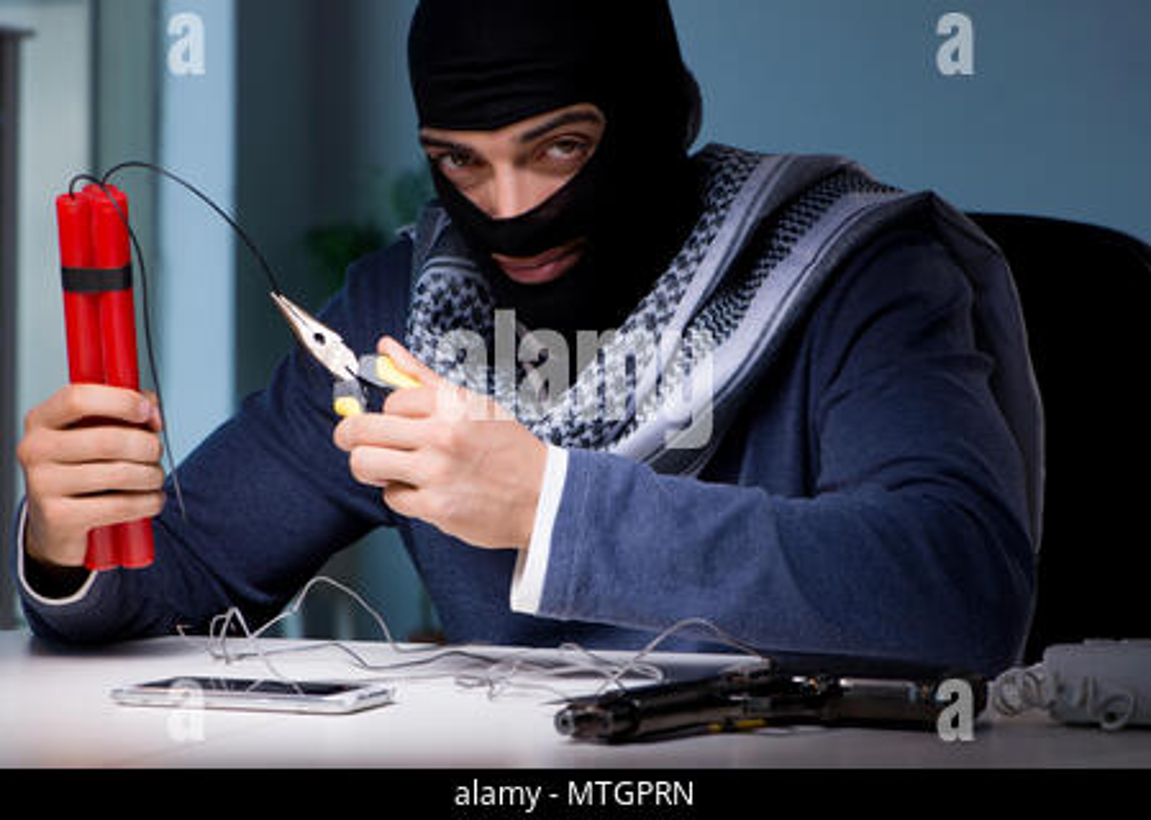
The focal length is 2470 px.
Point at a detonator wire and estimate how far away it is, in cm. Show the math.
Position in the image: (470, 654)
Endpoints: (178, 629), (767, 659)
Size in the image = sqrt((767 - 178)**2 + (659 - 629)**2) = 590 px
Physical size ~ 37.7 cm
Distance from the camera = focal length * physical size / size in the image = 2470 * 37.7 / 590 = 157.8 cm
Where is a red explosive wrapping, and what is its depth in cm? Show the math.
Position in the image: (103, 334)
Endpoints: (93, 185), (124, 565)
Size in the image = sqrt((124 - 93)**2 + (565 - 185)**2) = 381 px
Physical size ~ 23.1 cm
Distance from the camera = focal length * physical size / size in the image = 2470 * 23.1 / 381 = 149.8 cm
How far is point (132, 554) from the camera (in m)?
1.582
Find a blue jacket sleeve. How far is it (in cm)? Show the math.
Position in the image: (857, 516)
Endpoints: (539, 613), (1001, 418)
Size in the image = sqrt((1001 - 539)**2 + (613 - 418)**2) = 501 px
Physical size ~ 31.5 cm
Distance from the camera = focal length * physical size / size in the image = 2470 * 31.5 / 501 = 155.3 cm
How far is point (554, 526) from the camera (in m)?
1.439
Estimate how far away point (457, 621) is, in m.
1.962
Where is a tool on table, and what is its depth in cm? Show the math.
Position in the image: (757, 705)
Endpoints: (557, 716), (983, 690)
Size in the image = sqrt((983 - 557)**2 + (716 - 690)**2) = 427 px
Physical size ~ 23.2 cm
Distance from the camera = focal length * physical size / size in the image = 2470 * 23.2 / 427 = 134.2 cm
